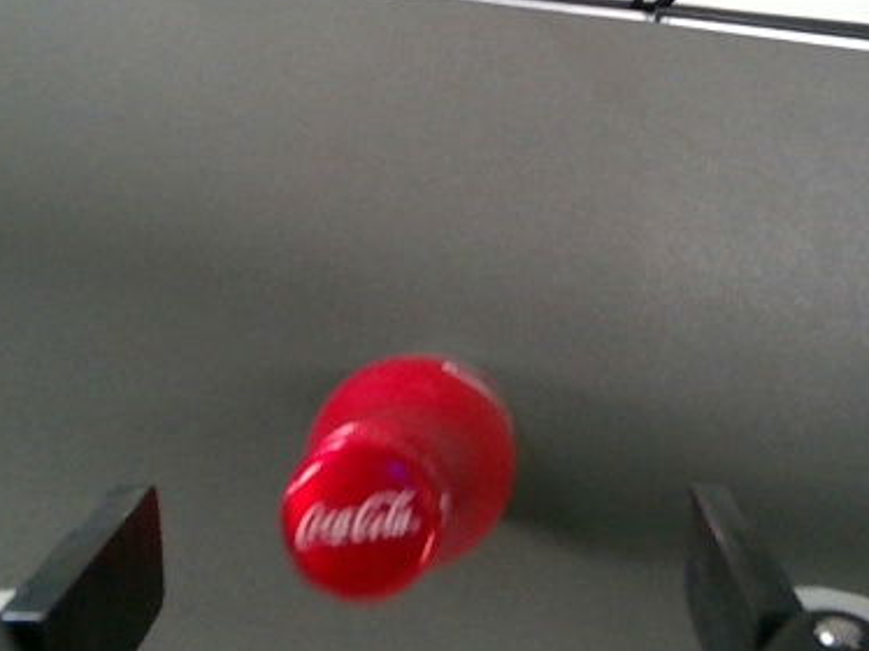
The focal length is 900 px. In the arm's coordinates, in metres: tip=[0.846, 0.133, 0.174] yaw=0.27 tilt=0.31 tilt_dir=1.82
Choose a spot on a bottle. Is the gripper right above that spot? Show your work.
Bottle: at (400, 482)
Where the gripper would land: (424, 478)
Offset right in the picture ≈ -0.005 m
Offset up in the picture ≈ -0.001 m
Picture right, in the arm's axes = (cos(yaw), sin(yaw)) = (cos(0.27), sin(0.27)) = (0.964, 0.267)
Picture up, in the arm's axes = (-sin(yaw), cos(yaw)) = (-0.267, 0.964)
Move = offset right * picture right + offset up * picture up = -0.005 * (0.964, 0.267) + (-0.001) * (-0.267, 0.964) = (-0.005, -0.002) m
Goal = tip + move = (0.846, 0.133) + (-0.005, -0.002) = (0.841, 0.131) m
Distance to move = sqrt((-0.005)^2 + (-0.002)^2) = 0.005 m
Lined up (within 0.02 m)? 0.005 < 0.02, so yes
